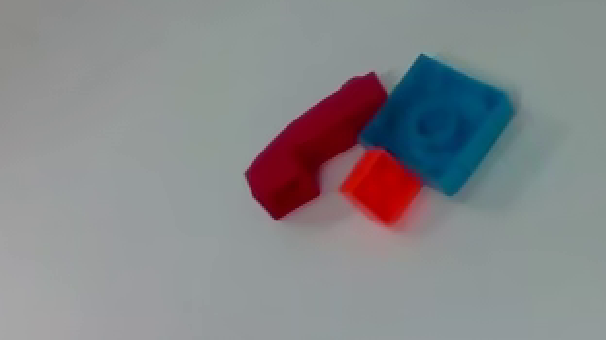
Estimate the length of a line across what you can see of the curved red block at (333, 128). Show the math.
True size ≈ 4.9 cm
Opposite edges: (261, 202), (380, 82)
Size in pixels = √((380 − 261)² + (202 − 82)²) = 169 px
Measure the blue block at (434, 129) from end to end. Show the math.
True size ≈ 3.2 cm
Opposite edges: (408, 168), (470, 76)
Size in pixels = √((470 − 408)² + (168 − 76)²) = 111 px
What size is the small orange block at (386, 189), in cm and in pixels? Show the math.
True size ≈ 1.8 cm
Opposite edges: (355, 166), (406, 205)
Size in pixels = √((406 − 355)² + (205 − 166)²) = 64 px
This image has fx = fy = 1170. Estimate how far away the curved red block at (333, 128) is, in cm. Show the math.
Distance from the camera = focal length × true size / size in pixels = 1170 × 4.9 / 169 = 33.9 cm
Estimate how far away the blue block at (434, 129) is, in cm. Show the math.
Distance from the camera = focal length × true size / size in pixels = 1170 × 3.2 / 111 = 33.7 cm
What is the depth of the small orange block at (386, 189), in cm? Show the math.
Distance from the camera = focal length × true size / size in pixels = 1170 × 1.8 / 64 = 32.9 cm
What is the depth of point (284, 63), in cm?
37.4
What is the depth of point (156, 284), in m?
0.350
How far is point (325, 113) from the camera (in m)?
0.341
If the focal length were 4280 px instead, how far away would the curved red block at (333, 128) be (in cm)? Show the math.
Distance from the camera = focal length × true size / size in pixels = 4280 × 4.9 / 169 = 124.1 cm
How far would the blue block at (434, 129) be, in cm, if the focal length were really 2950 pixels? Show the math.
Distance from the camera = focal length × true size / size in pixels = 2950 × 3.2 / 111 = 85.0 cm
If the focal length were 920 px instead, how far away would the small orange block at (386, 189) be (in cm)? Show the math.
Distance from the camera = focal length × true size / size in pixels = 920 × 1.8 / 64 = 25.9 cm
